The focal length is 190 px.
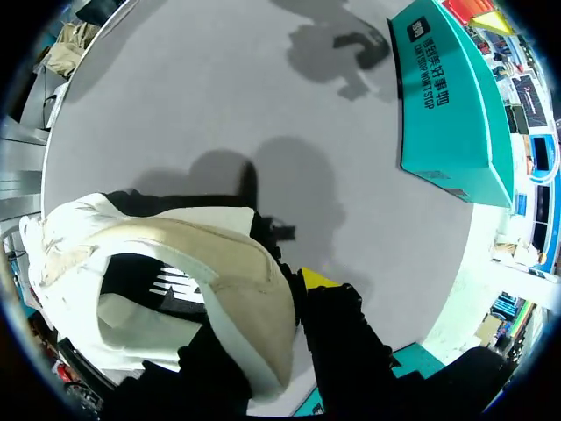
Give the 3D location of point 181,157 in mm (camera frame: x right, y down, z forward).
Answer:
(-110, -48, 173)

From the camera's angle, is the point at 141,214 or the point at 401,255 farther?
the point at 401,255

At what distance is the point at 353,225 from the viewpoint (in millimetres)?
217

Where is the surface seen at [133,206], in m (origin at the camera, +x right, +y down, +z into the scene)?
(-0.176, 0.005, 0.165)

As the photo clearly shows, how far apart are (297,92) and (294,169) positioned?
9.3 cm

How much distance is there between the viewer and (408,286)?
253 millimetres

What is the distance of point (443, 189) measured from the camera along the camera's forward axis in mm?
253

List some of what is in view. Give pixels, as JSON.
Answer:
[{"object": "insole", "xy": [166, 293]}]

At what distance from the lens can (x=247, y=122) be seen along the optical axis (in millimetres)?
183

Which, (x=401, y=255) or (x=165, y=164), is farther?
(x=401, y=255)

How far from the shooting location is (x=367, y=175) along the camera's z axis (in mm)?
215

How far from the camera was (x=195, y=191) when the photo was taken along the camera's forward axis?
0.179 m

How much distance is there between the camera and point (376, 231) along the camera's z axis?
0.738ft

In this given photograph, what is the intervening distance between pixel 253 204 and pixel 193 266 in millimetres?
127

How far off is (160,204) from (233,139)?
108mm

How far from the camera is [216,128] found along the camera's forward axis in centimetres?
17.7

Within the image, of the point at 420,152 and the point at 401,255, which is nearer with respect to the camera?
the point at 420,152

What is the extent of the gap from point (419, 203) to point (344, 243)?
15.1 centimetres
